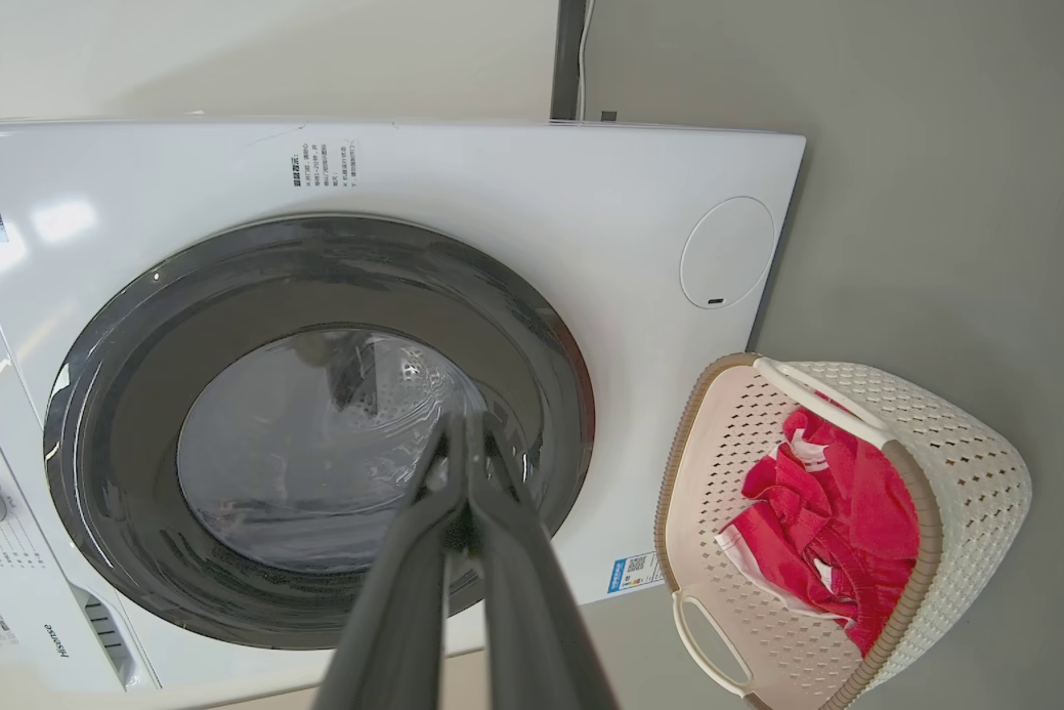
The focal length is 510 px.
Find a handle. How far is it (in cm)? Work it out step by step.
Position in the image: (855, 419)
Edges: (753, 363), (892, 438)
Size in pixels = √((892 − 753)² + (438 − 363)²) = 158 px
Actual size ≈ 10.1 cm
Distance = focal length × actual size / size in pixels = 510 × 10.1 / 158 = 32.6 cm
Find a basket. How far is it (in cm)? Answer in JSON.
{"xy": [955, 460], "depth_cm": 30.2}
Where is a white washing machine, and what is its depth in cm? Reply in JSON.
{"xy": [172, 314], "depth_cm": 35.6}
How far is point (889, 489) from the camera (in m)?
0.358
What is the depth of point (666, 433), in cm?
57.8
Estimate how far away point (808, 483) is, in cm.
47.0
